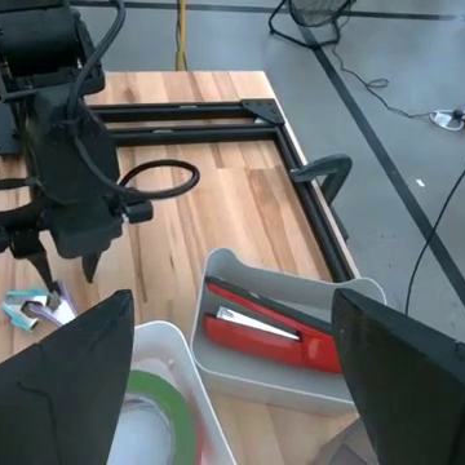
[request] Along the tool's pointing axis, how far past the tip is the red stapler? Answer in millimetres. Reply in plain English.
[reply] Depth-wise, along the approach, the red stapler lies in front of the fingers by 287 mm.
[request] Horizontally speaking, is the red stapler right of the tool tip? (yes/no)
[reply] Yes
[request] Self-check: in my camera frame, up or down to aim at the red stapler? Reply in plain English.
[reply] For the fingers to point right at the red stapler, the wrist-cam view says move down.
